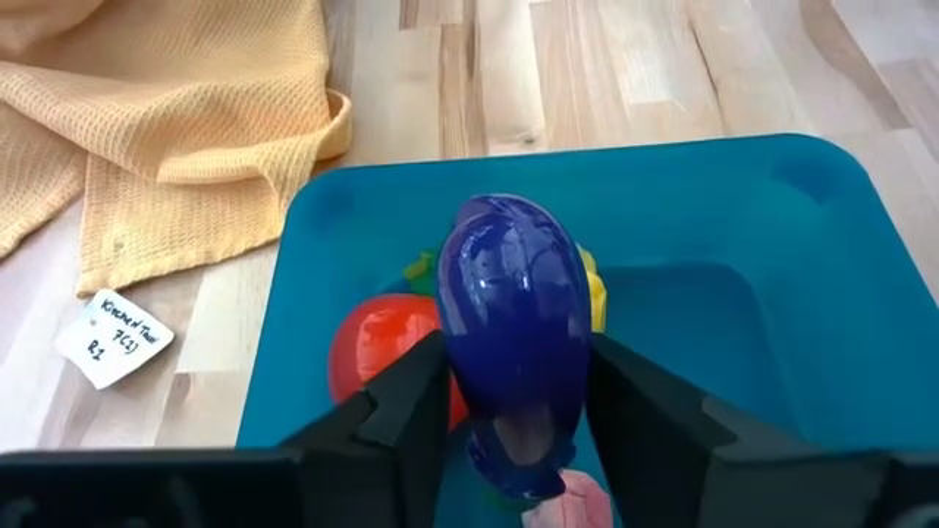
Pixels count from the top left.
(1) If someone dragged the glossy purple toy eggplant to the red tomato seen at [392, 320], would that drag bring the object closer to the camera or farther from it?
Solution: Farther
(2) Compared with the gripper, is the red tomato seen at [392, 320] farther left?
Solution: Yes
